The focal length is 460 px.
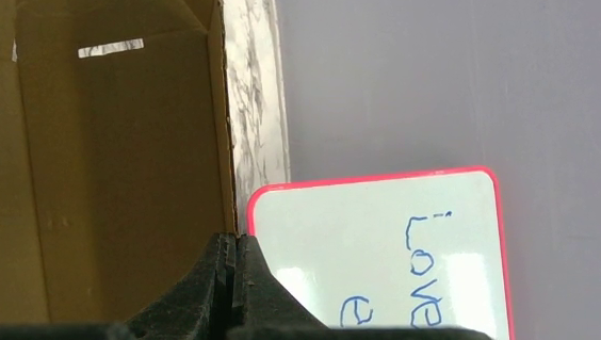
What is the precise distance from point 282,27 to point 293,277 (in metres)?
0.353

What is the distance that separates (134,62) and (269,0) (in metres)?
0.451

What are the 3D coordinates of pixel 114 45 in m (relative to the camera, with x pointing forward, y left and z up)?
(0.188, 0.078, 0.052)

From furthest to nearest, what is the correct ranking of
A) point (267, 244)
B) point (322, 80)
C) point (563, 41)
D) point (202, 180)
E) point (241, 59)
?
point (322, 80) > point (563, 41) > point (241, 59) > point (267, 244) > point (202, 180)

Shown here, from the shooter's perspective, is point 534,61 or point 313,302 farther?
point 534,61

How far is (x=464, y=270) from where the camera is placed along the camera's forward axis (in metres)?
0.513

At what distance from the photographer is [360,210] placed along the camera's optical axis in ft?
1.529

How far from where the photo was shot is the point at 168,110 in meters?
0.185

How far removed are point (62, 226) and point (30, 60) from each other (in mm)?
75

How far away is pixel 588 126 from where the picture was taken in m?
0.532

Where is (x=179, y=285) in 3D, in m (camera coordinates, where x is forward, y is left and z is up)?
(0.096, 0.026, -0.024)

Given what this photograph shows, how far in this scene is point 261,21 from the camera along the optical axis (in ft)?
1.830

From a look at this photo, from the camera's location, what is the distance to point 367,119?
0.602m

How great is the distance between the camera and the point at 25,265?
192 mm

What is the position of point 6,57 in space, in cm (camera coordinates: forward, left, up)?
(19.1, 12.9, 5.0)

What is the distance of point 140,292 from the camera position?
19.3cm

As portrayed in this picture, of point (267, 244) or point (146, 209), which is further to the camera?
point (267, 244)

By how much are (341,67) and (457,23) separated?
0.143 metres

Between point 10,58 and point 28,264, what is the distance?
9.2 cm

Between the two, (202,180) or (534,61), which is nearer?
(202,180)

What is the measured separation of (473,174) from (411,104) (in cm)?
11.5

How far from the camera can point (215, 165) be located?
0.596 feet

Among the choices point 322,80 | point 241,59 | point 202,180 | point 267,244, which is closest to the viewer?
point 202,180
